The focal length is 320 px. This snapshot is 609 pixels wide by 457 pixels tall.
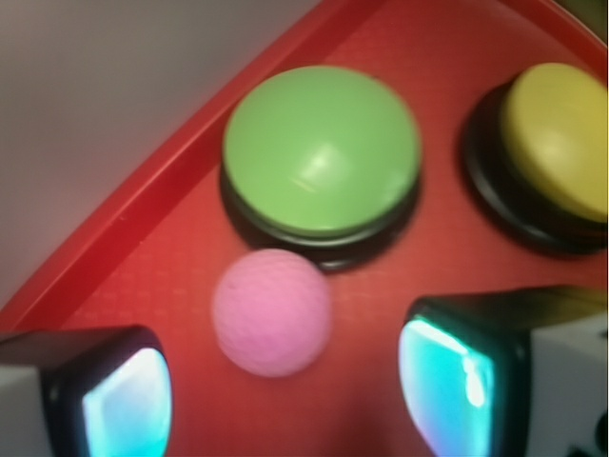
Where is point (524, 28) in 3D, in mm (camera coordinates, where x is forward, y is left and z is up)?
(170, -142, 123)

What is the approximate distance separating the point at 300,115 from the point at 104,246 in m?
0.10

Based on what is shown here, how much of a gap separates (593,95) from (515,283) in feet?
0.27

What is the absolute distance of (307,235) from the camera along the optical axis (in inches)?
4.37

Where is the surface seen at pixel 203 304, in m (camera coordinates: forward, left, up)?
(0.133, 0.037, -0.030)

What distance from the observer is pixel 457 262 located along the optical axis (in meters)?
0.13

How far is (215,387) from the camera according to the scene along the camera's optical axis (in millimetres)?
124

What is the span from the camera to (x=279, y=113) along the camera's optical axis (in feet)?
0.38

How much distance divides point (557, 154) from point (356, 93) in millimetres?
75

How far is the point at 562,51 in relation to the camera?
0.17 metres

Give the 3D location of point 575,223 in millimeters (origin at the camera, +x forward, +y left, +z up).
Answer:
(109, -108, 4)

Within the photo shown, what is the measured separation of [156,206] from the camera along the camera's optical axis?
0.14m

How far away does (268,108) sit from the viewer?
4.69 inches

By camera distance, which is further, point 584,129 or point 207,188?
point 207,188

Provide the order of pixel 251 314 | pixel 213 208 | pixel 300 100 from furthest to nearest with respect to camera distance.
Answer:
pixel 213 208, pixel 300 100, pixel 251 314

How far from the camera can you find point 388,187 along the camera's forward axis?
110mm

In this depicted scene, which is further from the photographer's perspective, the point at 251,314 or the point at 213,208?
the point at 213,208

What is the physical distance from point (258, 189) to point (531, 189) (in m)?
0.10

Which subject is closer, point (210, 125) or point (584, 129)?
point (584, 129)

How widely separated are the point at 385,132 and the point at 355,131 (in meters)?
0.01

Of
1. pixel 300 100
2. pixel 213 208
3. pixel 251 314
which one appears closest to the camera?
pixel 251 314

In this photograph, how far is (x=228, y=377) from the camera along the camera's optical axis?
0.408 feet

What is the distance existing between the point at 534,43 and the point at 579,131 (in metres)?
0.11
